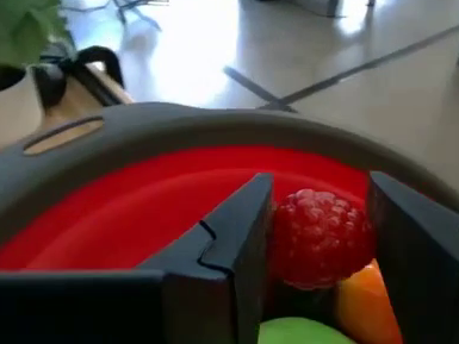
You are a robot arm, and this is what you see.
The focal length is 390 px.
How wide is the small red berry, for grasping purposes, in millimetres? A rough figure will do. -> 25 mm.
